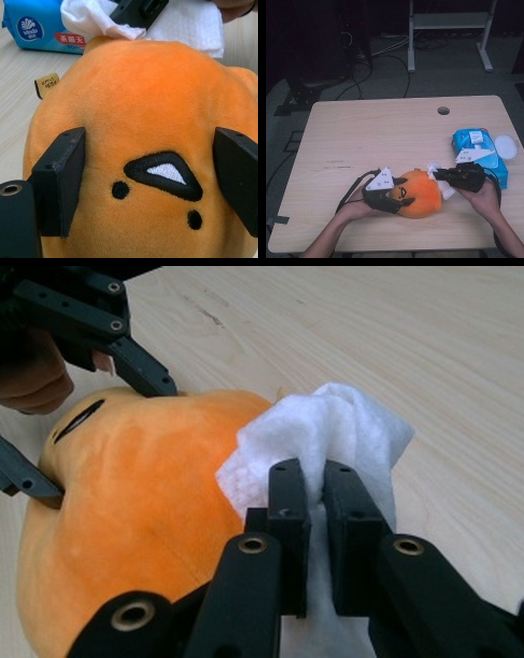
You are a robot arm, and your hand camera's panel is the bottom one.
[request] Could you estimate how far point x=310, y=289 is from the camera? No need to be exact. Spell it out.
[reply] Fifteen inches.
[request] The white wipe located at x=319, y=442 is how far from the camera? No need to be exact. Spell it out.
[reply] Four inches.
[request] Which sits in front relative to the camera, point x=38, y=369 or point x=364, y=598?
[reply] Point x=364, y=598.
[request] point x=133, y=559 vs point x=56, y=284, which is further away
[reply] Point x=56, y=284.
